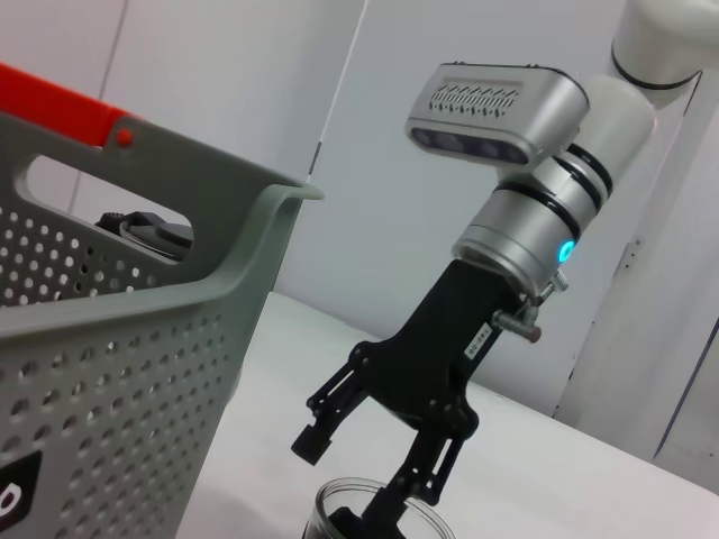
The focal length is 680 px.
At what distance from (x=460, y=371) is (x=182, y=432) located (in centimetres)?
15.4

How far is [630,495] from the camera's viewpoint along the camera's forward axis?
62.6 centimetres

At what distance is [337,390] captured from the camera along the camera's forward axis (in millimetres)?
378

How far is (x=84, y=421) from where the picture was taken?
0.195m

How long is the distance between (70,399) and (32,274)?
0.214 m

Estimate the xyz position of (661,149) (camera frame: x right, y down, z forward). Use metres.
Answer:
(0.346, -0.139, 0.774)

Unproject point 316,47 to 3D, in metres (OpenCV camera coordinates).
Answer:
(-0.040, -0.256, 0.779)

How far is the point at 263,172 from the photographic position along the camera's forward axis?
0.325 m

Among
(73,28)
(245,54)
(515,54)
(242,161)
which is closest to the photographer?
(242,161)

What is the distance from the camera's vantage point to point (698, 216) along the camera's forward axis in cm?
80.4

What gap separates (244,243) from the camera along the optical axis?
0.796ft

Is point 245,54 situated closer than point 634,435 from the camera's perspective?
Yes

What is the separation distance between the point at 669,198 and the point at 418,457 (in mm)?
580

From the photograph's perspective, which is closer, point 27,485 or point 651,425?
point 27,485

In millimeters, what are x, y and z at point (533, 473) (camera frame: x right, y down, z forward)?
(156, 173, 594)

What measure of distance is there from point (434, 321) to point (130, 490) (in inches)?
7.09

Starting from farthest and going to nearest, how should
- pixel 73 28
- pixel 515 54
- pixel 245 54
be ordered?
pixel 515 54, pixel 245 54, pixel 73 28

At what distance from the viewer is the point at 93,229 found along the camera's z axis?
361mm

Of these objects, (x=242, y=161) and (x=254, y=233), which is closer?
(x=254, y=233)

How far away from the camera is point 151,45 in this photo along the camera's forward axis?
539 millimetres

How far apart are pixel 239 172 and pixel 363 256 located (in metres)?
0.548

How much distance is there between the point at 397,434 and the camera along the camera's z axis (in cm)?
57.0

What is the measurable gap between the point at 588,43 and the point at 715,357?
16.88 inches
